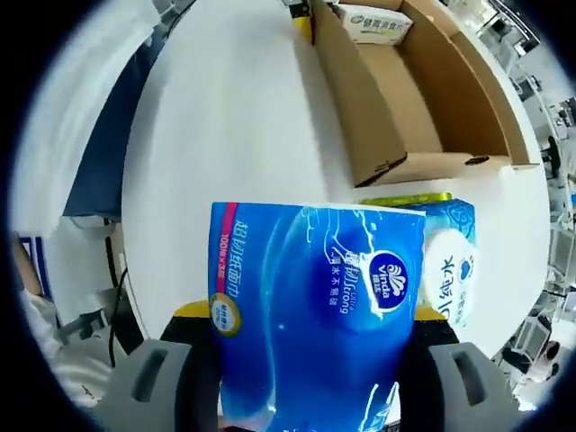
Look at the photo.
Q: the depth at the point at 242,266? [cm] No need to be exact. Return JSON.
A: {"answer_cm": 6}
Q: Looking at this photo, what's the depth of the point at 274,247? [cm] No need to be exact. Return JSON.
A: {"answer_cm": 6}
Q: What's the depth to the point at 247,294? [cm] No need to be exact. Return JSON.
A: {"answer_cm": 6}
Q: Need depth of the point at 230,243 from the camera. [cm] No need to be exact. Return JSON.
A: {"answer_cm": 6}
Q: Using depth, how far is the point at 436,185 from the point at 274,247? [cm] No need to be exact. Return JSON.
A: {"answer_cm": 23}
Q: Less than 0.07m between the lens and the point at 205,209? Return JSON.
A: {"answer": false}
